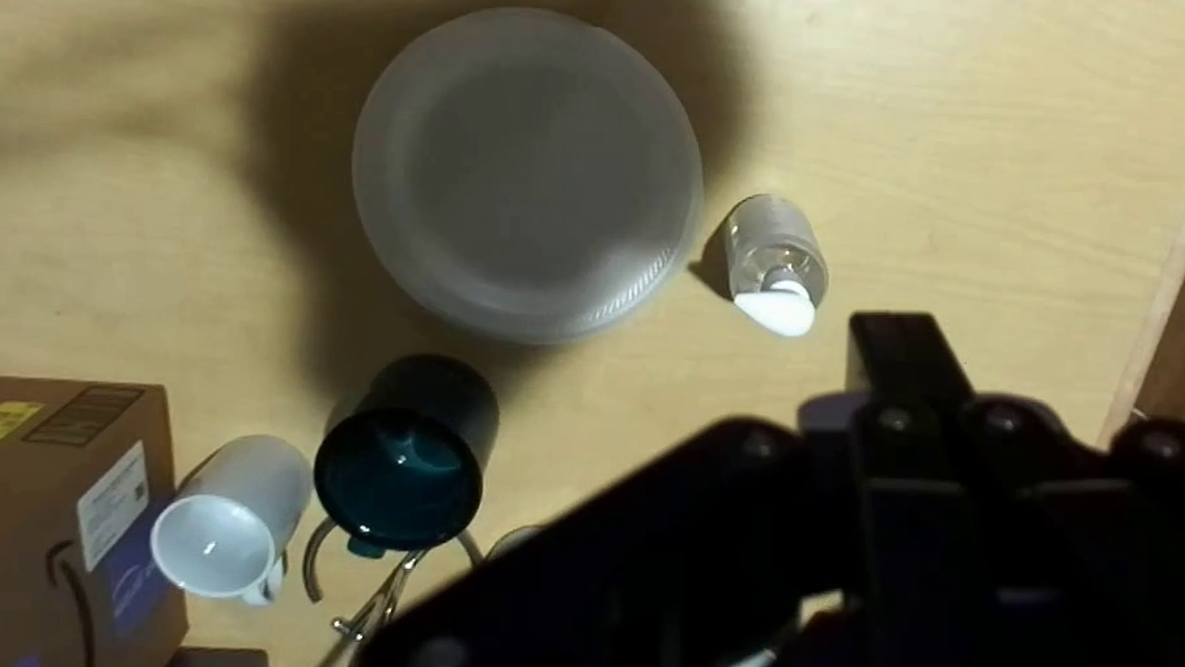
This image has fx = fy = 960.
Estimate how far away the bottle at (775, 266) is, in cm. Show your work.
Actual size ≈ 5.7 cm
Edge pixels: (729, 269), (824, 263)
Size in the image = √((824 − 729)² + (269 − 263)²) = 95 px
Depth = focal length × actual size ÷ size in the image = 960 × 5.7 ÷ 95 = 57.6 cm
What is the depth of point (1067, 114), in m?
0.637
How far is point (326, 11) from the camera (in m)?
0.587
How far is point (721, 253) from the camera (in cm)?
65.6
